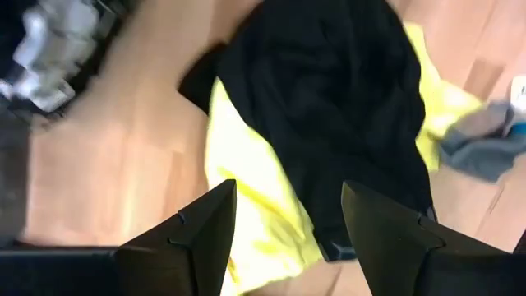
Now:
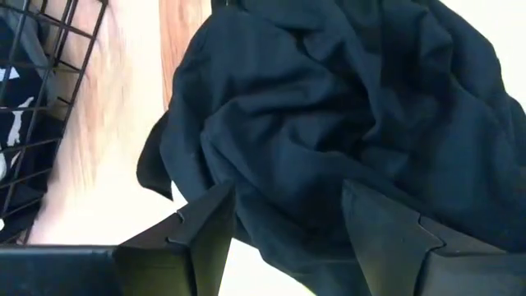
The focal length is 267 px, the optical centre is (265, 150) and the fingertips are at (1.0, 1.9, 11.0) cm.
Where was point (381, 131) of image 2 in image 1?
[353, 96]
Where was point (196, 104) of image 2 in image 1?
[251, 47]
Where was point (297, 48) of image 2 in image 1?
[323, 33]
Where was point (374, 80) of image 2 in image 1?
[356, 67]
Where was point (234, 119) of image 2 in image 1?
[275, 64]
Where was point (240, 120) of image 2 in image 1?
[279, 66]
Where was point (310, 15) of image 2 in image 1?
[335, 18]
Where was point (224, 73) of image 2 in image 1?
[273, 33]
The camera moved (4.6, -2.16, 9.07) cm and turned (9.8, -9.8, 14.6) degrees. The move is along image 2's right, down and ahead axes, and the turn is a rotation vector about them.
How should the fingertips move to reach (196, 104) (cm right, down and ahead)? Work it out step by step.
In image 1: (251, 47)
Lens distortion: small
Corrected for the turn = (251, 47) rotated by (-9.8, 9.8, -14.6) degrees = (277, 97)
Parallax in x = 277 - 196 = 81 px
Pixels from centre = 277 - 265 = 12 px
Depth = (focal length * move right - pixels from centre * move ahead) / parallax = (267 * 4.6 - 12 * 9.07) / 81 = (1228.2 - 108.84) / 81 = 1119.36 / 81 = 13.8 cm
Right of the camera = (x - centre x) * depth / focal length = (196 - 265) * 13.8 / 267 = -3.6 cm
Down from the camera = (y - centre y) * depth / focal length = (104 - 150) * 13.8 / 267 = -2.4 cm
From the fingertips = (right, down, depth) - fingertips = (-3.6, -2.4, 13.8) - (1.0, 1.9, 11.0) = (-4.6, -4.3, 2.8) cm
Between the fingers? no
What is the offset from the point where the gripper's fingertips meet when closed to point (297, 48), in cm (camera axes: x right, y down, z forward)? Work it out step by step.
In image 1: (323, 33)
Lens distortion: small
Corrected for the turn = (323, 33) rotated by (-9.8, 9.8, -14.6) degrees = (342, 64)
Parallax in x = 342 - 297 = 45 px
Pixels from centre = 342 - 265 = 77 px
Depth = (focal length * move right - pixels from centre * move ahead) / parallax = (267 * 4.6 - 77 * 9.07) / 45 = (1228.2 - 698.39) / 45 = 529.81 / 45 = 11.8 cm
Right of the camera = (x - centre x) * depth / focal length = (297 - 265) * 11.8 / 267 = 1.4 cm
Down from the camera = (y - centre y) * depth / focal length = (48 - 150) * 11.8 / 267 = -4.5 cm
From the fingertips = (right, down, depth) - fingertips = (1.4, -4.5, 11.8) - (1.0, 1.9, 11.0) = (0.4, -6.4, 0.8) cm
Between the fingers? no
